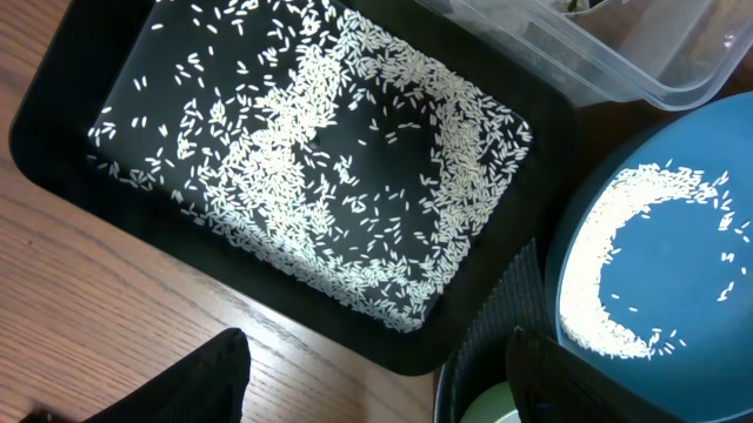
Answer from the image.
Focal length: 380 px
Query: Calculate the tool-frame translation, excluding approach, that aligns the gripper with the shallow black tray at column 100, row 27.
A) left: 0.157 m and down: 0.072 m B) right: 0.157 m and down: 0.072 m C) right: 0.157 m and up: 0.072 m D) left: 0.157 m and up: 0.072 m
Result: D)
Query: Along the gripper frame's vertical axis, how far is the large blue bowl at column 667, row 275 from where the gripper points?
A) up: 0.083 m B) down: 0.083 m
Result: B)
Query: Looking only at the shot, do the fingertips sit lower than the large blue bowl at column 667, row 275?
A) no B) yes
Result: B)
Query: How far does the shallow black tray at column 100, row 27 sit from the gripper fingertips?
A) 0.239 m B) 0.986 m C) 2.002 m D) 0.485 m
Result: A)
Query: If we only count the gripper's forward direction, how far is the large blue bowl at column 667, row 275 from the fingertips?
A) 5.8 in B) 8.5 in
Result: A)
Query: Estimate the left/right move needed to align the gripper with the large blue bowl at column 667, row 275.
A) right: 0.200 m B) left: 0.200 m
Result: A)
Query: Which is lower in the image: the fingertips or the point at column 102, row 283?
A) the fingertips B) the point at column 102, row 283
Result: A)
